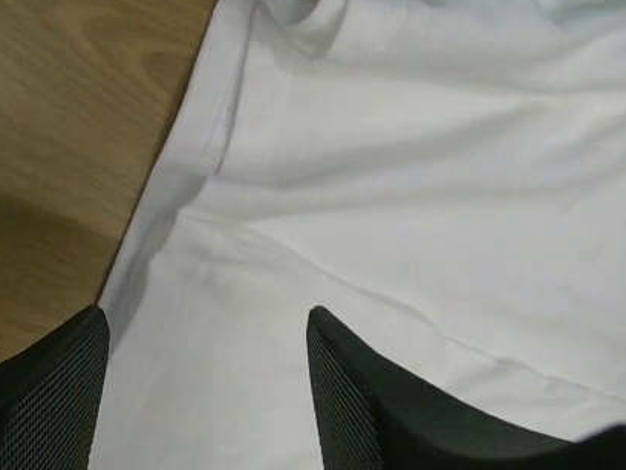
- the white cloth at (455, 152) lateral side: right
- axial distance tip to the white cloth at (455, 152): 12 centimeters
